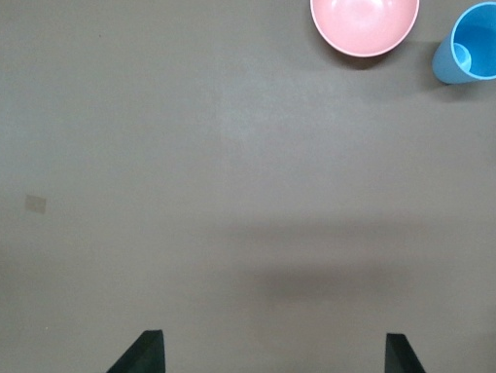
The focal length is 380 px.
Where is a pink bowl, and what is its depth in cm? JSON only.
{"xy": [364, 8], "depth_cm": 50.3}
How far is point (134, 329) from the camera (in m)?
0.581
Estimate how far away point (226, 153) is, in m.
0.543
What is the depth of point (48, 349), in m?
0.587
